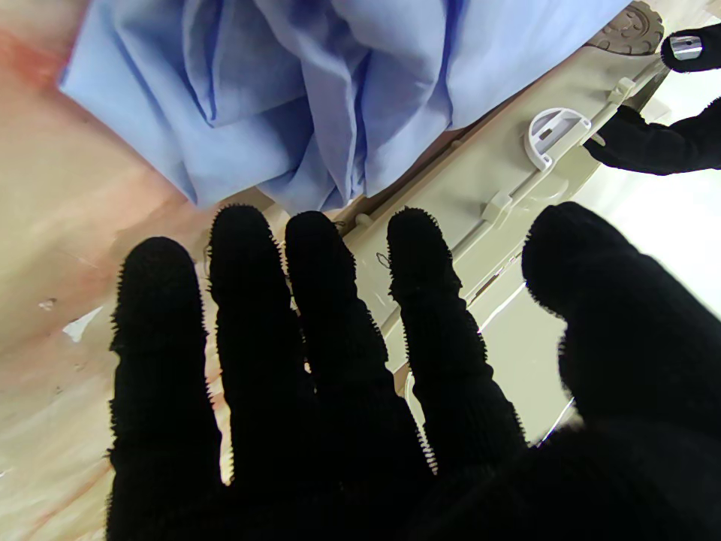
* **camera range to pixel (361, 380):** 9.9 cm
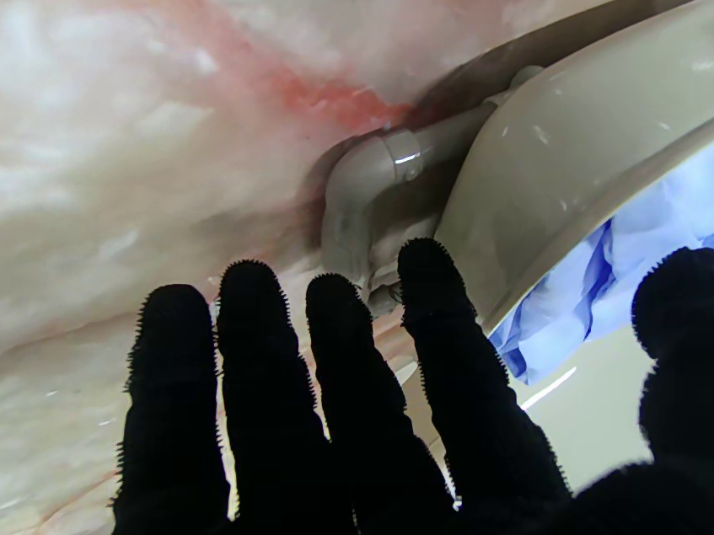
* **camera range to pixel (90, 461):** 24.9 cm
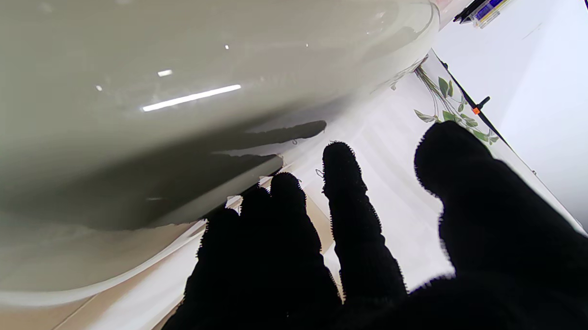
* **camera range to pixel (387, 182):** 67.6 cm
